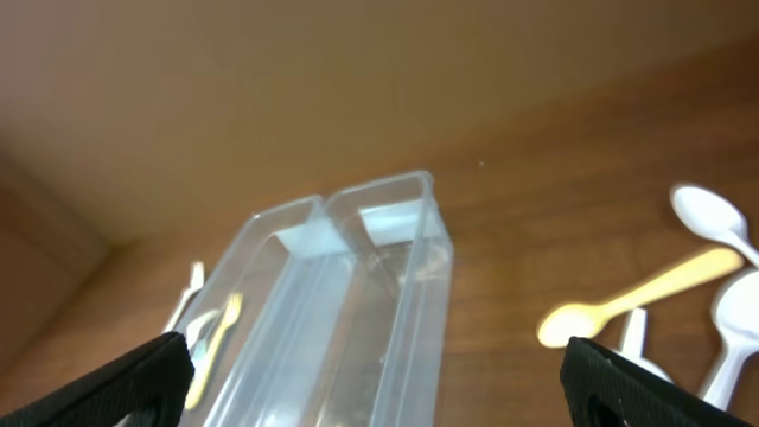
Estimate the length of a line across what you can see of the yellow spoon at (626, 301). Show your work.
Physical size ≈ 15.9 cm
Edge pixels: (538, 336), (740, 256)
Size in pixels = √((740 - 538)² + (336 - 256)²) = 217 px
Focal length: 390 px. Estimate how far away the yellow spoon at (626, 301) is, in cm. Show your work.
Distance = focal length · physical size / size in pixels = 390 · 15.9 / 217 = 28.6 cm
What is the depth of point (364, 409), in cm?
34.1
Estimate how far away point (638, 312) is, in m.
0.293
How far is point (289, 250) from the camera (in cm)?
53.4
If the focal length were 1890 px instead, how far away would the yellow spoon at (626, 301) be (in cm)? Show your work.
Distance = focal length · physical size / size in pixels = 1890 · 15.9 / 217 = 138.5 cm
